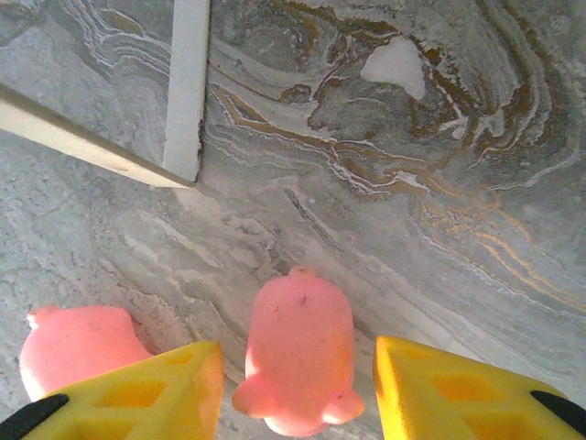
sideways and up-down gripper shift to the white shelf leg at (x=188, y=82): left by 3.6 cm / up by 6.3 cm
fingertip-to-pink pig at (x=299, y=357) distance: 0.3 cm
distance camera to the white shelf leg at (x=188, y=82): 11.7 cm
